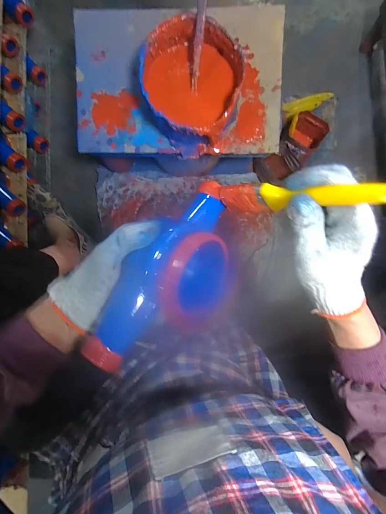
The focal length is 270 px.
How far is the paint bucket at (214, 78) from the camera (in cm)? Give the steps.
Endpoints: (191, 12), (192, 155)
Actual size ≈ 24.4 cm
Size in pixels = √((192 − 191)² + (155 − 12)²) = 143 px
Distance = focal length × actual size ÷ size in pixels = 270 × 24.4 ÷ 143 = 46.1 cm
